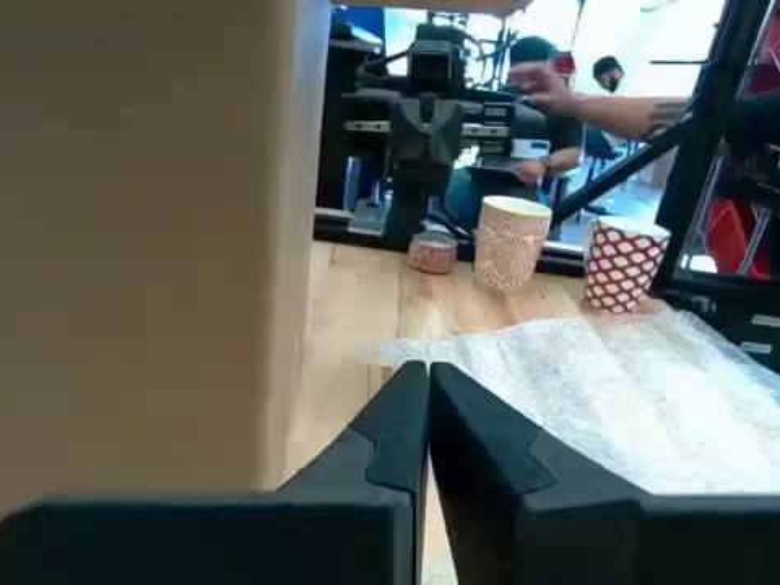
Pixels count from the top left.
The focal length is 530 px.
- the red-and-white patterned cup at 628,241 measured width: 3.0 in
